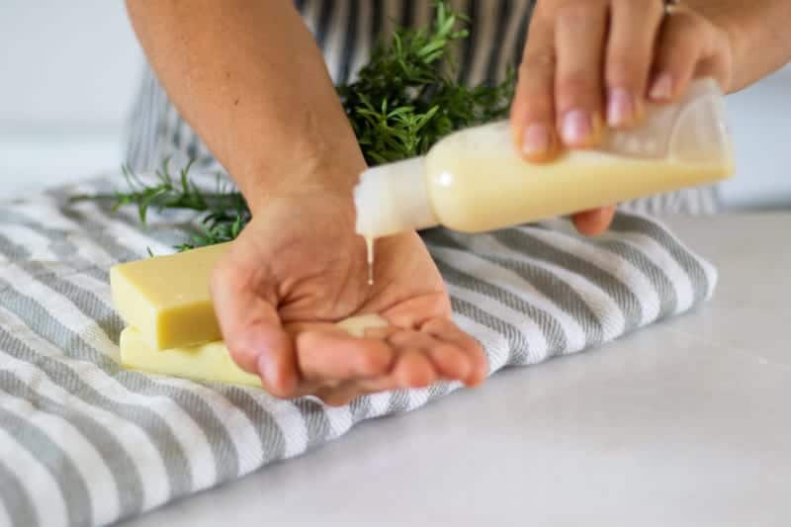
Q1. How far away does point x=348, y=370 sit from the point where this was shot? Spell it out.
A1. sixty-four centimetres

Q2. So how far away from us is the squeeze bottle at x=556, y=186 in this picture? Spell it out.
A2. sixty-four centimetres

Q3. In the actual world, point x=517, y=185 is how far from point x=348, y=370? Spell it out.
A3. nine centimetres

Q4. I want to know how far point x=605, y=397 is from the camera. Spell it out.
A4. seventy-five centimetres

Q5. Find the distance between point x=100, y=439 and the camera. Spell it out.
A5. sixty-eight centimetres

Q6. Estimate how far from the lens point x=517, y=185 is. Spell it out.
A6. sixty-four centimetres

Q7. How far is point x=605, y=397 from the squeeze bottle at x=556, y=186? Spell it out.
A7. fourteen centimetres

